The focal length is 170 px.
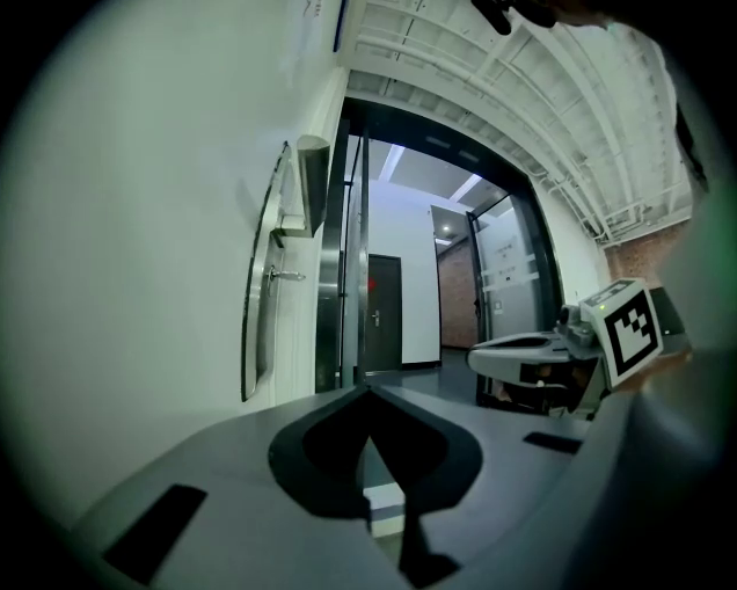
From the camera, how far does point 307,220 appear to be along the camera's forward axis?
0.186m

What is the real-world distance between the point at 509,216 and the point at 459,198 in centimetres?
337.2

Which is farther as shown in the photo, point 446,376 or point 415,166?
point 415,166

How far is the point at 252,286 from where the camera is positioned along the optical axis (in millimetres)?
155

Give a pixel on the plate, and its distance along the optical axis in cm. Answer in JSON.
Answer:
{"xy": [257, 295], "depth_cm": 15.9}

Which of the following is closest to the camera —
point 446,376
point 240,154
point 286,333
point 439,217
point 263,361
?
point 240,154

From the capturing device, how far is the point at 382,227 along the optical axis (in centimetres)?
362.8

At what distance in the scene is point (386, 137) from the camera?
107.1cm

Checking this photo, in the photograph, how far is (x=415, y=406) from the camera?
0.072 m

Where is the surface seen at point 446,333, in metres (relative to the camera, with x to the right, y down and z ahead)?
(2.094, 1.021, 4.406)

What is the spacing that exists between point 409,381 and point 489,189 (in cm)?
485.0

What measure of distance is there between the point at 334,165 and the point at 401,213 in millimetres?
3547

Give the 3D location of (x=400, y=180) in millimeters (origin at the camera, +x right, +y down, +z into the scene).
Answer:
(769, -2760, 3746)

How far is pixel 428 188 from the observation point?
154.20 inches

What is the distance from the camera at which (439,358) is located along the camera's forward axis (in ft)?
11.273

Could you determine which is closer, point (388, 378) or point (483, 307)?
point (483, 307)

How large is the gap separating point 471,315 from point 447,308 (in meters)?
0.667

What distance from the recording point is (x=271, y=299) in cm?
19.9
